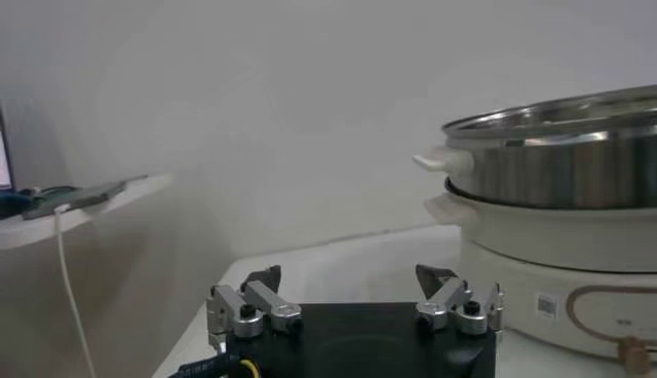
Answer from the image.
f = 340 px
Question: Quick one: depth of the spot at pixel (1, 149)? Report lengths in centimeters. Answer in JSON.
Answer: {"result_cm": 60.4}

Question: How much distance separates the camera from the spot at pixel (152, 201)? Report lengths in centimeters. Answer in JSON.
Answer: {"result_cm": 72.5}

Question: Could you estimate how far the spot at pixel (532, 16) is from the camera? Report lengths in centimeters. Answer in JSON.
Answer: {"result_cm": 61.8}

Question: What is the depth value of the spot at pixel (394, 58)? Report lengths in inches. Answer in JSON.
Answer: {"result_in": 25.4}

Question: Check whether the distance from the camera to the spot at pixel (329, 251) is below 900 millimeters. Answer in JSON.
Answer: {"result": true}

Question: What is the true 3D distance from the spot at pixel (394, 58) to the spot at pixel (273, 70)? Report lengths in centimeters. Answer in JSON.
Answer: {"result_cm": 23.5}

